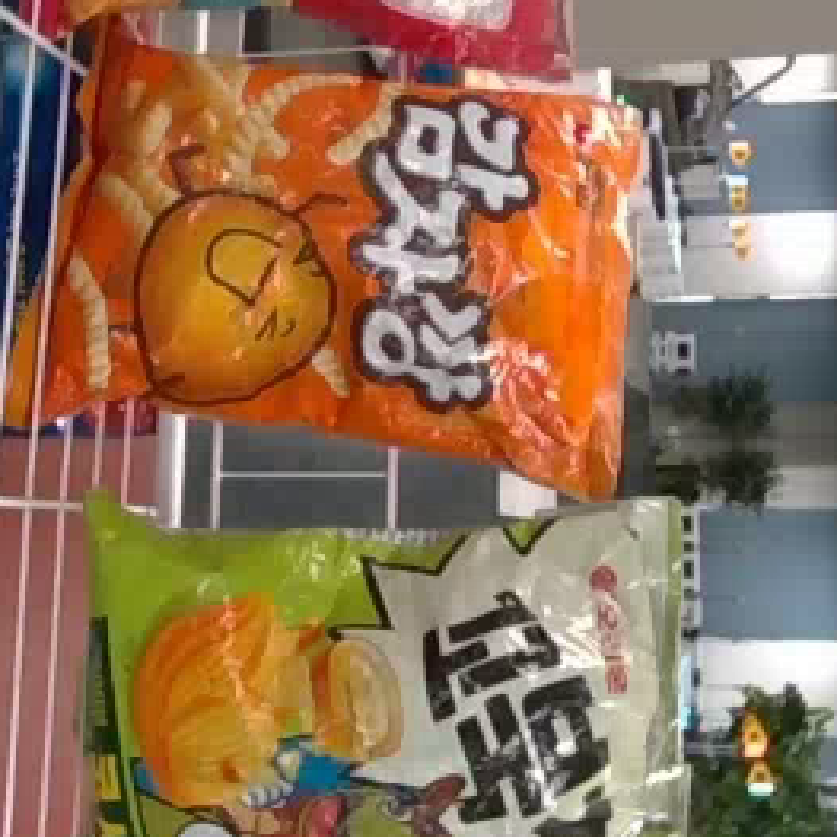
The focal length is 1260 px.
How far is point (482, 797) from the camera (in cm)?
42.8
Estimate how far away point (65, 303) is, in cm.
44.1
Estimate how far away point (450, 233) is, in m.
0.461
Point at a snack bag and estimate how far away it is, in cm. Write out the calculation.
Pixel: (358, 730)
Edges: (88, 724), (680, 739)
Span in pixels = sqrt((680 - 88)^2 + (739 - 724)^2) = 592 px
True span ≈ 20.9 cm
Depth = focal length * true span / span in pixels = 1260 * 20.9 / 592 = 44.5 cm
